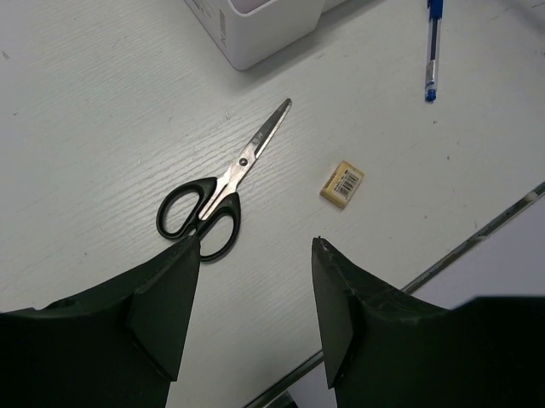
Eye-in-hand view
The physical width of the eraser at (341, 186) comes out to 0.02 m.
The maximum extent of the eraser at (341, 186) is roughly 0.04 m.
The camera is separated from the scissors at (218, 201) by 0.27 m.
